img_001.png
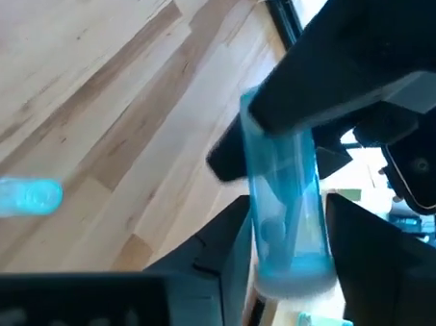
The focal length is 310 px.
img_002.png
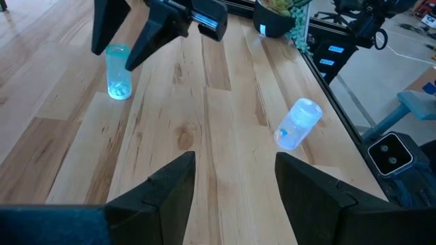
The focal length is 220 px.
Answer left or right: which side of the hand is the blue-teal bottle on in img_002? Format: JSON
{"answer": "right"}
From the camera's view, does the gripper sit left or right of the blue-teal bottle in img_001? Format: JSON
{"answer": "right"}
